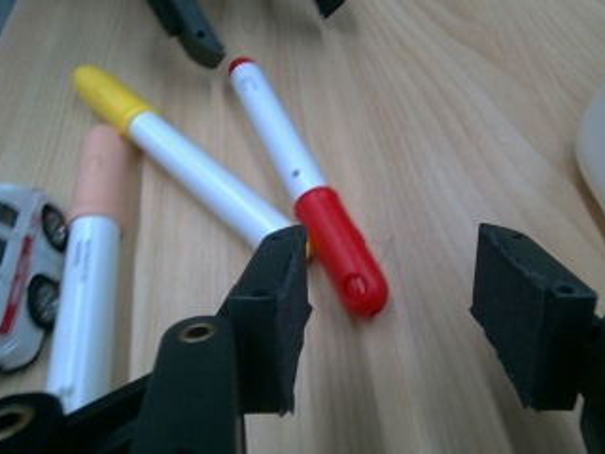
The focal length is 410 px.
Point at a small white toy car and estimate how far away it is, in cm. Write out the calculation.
Position in the image: (10, 220)
Edge pixels: (12, 186), (12, 367)
Size in the image = 367 - 186 = 181 px
Physical size ≈ 5.3 cm
Depth = focal length × physical size / size in the image = 410 × 5.3 / 181 = 12.0 cm
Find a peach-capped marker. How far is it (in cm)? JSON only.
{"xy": [80, 369], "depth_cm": 11.0}
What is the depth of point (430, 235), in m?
0.154
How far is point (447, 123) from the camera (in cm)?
18.9
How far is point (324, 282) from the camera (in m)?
0.141
